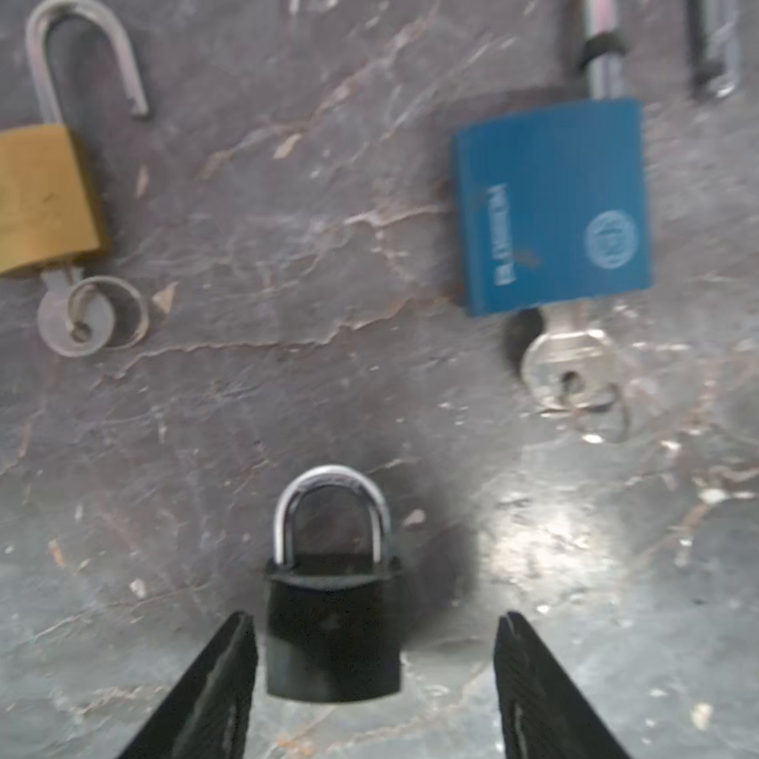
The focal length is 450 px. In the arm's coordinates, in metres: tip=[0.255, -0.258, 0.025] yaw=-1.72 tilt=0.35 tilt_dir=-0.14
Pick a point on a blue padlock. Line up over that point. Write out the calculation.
Blue padlock: at (553, 207)
Going straight down, the gripper lands at: (366, 637)
Error right in the picture: about 0.036 m
Error up in the picture: about 0.083 m
Picture right, in the arm's axes = (cos(yaw), sin(yaw)) = (cos(-1.72), sin(-1.72)) = (-0.149, -0.989)
Picture up, in the arm's axes = (-sin(yaw), cos(yaw)) = (0.989, -0.149)
Move = error right * picture right + error up * picture up = 0.036 * (-0.149, -0.989) + 0.083 * (0.989, -0.149) = (0.077, -0.048) m
Goal = tip + move = (0.255, -0.258) + (0.077, -0.048) = (0.332, -0.306) m
Distance to move = sqrt(0.077^2 + (-0.048)^2) = 0.091 m
Lined up before the move (within 0.02 m)? 0.091 >= 0.02, so no
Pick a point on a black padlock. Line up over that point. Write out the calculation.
Black padlock: at (331, 624)
Going straight down, the gripper lands at: (366, 637)
Error right in the picture: about -0.008 m
Error up in the picture: about 0.003 m
Picture right, in the arm's axes = (cos(yaw), sin(yaw)) = (cos(-1.72), sin(-1.72)) = (-0.149, -0.989)
Picture up, in the arm's axes = (-sin(yaw), cos(yaw)) = (0.989, -0.149)
Move = error right * picture right + error up * picture up = -0.008 * (-0.149, -0.989) + 0.003 * (0.989, -0.149) = (0.004, 0.007) m
Goal = tip + move = (0.255, -0.258) + (0.004, 0.007) = (0.259, -0.251) m
Distance to move = sqrt(0.004^2 + 0.007^2) = 0.008 m
Lined up before the move (within 0.02 m)? 0.008 < 0.02, so yes
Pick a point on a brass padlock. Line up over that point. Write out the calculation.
Brass padlock: at (28, 200)
Going straight down, the gripper lands at: (366, 637)
Error right in the picture: about -0.069 m
Error up in the picture: about 0.086 m
Picture right, in the arm's axes = (cos(yaw), sin(yaw)) = (cos(-1.72), sin(-1.72)) = (-0.149, -0.989)
Picture up, in the arm's axes = (-sin(yaw), cos(yaw)) = (0.989, -0.149)
Move = error right * picture right + error up * picture up = -0.069 * (-0.149, -0.989) + 0.086 * (0.989, -0.149) = (0.095, 0.055) m
Goal = tip + move = (0.255, -0.258) + (0.095, 0.055) = (0.350, -0.203) m
Distance to move = sqrt(0.095^2 + 0.055^2) = 0.110 m
Lined up before the move (within 0.02 m)? 0.110 >= 0.02, so no
